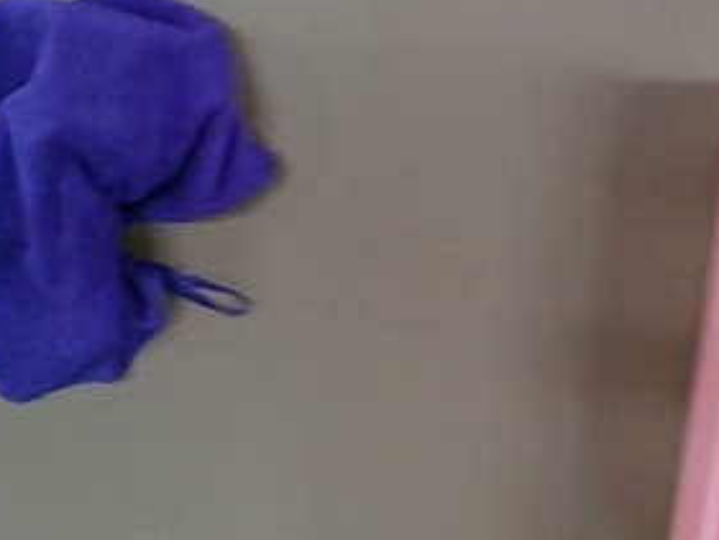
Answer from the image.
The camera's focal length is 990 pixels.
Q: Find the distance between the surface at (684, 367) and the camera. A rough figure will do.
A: 48 centimeters
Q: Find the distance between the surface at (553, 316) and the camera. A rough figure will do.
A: 48 centimeters
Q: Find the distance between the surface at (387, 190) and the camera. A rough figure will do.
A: 47 centimeters
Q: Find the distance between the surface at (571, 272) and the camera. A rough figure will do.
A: 47 centimeters
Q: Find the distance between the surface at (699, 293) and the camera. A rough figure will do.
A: 46 centimeters
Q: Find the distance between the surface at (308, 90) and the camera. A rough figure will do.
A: 47 centimeters
